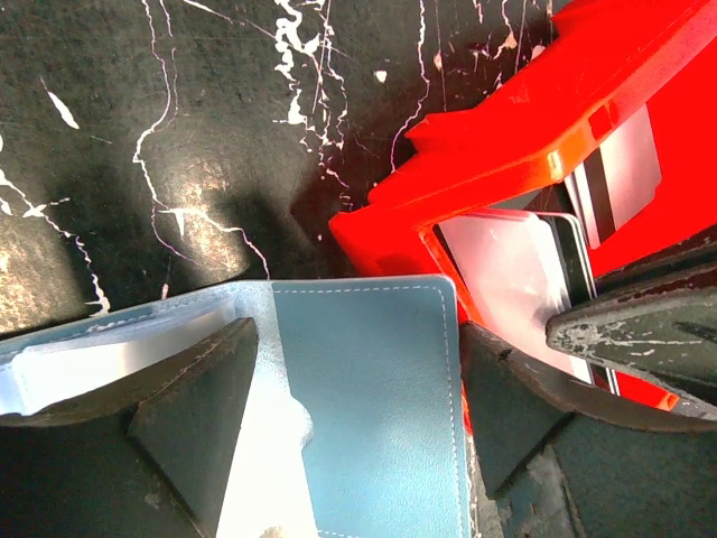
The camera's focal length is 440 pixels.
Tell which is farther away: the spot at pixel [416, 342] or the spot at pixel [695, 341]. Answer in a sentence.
The spot at pixel [416, 342] is the more distant one.
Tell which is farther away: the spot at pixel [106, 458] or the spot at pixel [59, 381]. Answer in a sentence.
The spot at pixel [59, 381] is the more distant one.
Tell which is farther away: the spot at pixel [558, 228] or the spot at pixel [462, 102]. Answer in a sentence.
The spot at pixel [462, 102] is the more distant one.
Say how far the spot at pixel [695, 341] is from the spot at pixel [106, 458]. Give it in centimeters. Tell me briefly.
Roughly 13.2 centimetres.
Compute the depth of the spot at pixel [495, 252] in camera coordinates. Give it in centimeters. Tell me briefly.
About 14.2 centimetres.
